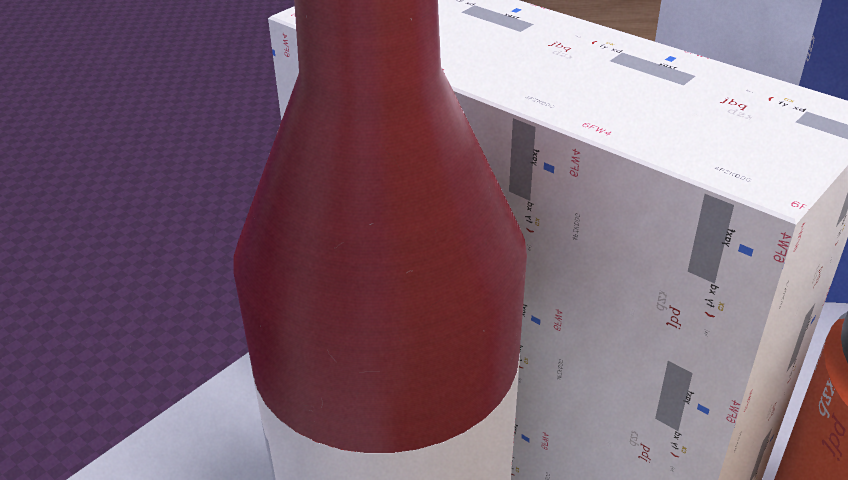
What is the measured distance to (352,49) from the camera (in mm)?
179

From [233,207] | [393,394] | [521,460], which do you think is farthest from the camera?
[233,207]

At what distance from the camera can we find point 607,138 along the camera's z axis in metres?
0.226

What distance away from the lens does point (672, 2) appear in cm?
69.2

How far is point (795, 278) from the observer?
22.2 cm

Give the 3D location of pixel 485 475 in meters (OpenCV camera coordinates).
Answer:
(0.017, 0.066, 0.246)

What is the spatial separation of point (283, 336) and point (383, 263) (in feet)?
0.104

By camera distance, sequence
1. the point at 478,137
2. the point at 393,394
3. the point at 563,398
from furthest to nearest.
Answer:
1. the point at 563,398
2. the point at 478,137
3. the point at 393,394

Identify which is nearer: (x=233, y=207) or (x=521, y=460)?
(x=521, y=460)

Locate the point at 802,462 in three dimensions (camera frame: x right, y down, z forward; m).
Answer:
(0.122, 0.072, 0.284)

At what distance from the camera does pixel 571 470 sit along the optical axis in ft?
0.981

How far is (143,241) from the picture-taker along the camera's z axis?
2063mm

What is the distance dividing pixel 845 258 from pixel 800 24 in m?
0.239

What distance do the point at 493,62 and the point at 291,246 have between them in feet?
0.314

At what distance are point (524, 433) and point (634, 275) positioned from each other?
9.3cm

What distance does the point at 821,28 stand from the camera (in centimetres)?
45.5

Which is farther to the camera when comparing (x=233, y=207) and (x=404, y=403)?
(x=233, y=207)

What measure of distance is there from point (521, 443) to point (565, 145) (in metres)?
0.125

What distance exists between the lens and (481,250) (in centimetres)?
20.5

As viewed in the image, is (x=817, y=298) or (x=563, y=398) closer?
(x=817, y=298)

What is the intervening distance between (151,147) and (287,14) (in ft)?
7.288

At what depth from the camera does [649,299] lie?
238 mm

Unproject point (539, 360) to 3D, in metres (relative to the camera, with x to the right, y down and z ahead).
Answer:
(0.037, 0.039, 0.282)
